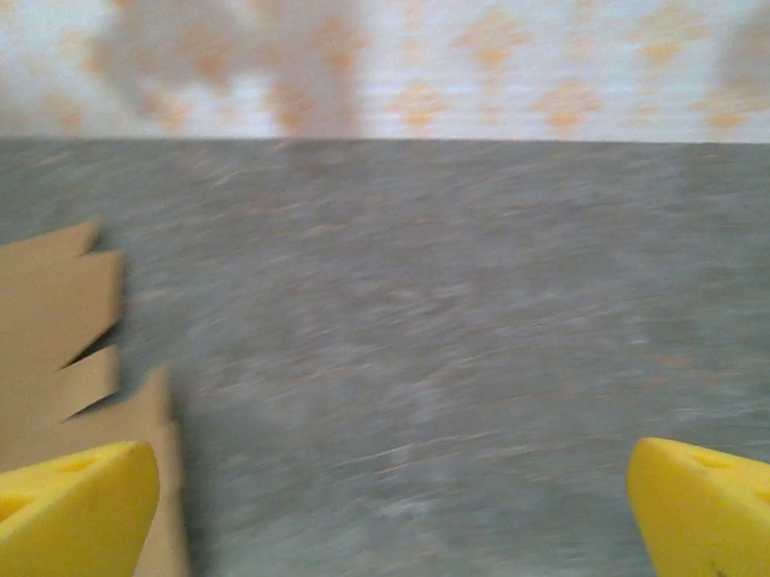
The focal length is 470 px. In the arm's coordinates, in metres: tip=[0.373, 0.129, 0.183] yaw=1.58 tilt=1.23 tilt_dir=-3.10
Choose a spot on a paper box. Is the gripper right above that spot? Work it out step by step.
Paper box: at (60, 325)
Spot straight below the gripper: below the image
Offset right in the image ≈ -0.273 m
Offset up in the image ≈ 0.192 m
Image right, in the arm's axes = (cos(yaw), sin(yaw)) = (cos(1.58), sin(1.58)) = (-0.009, 1.000)
Image up, in the arm's axes = (-sin(yaw), cos(yaw)) = (-1.000, -0.009)
Move = offset right × image right + offset up × image up = -0.273 × (-0.009, 1.000) + 0.192 × (-1.000, -0.009) = (-0.190, -0.275) m
New position = tip + move = (0.373, 0.129) + (-0.190, -0.275) = (0.183, -0.146) m
Length of the move = √((-0.190)² + (-0.275)²) = 0.334 m
Lined up (within 0.02 m)? 0.334 ≥ 0.02, so no
